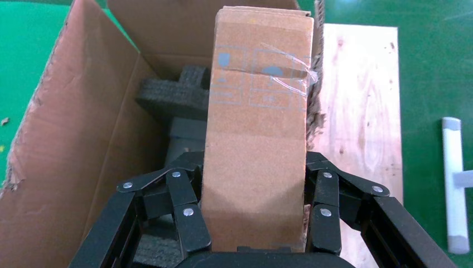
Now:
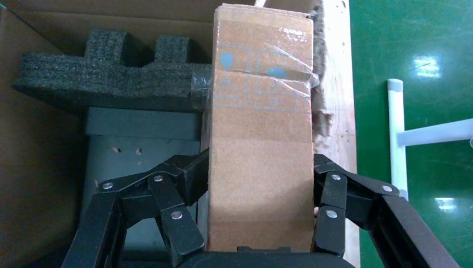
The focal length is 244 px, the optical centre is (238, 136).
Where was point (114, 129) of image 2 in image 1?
[188, 133]
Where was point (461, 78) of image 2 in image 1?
out of view
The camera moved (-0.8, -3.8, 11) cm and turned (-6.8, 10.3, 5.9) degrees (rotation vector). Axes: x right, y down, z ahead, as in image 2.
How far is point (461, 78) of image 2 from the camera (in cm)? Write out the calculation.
Match in image 1: out of view, so can't triangulate
Estimated depth ≈ 42.2 cm
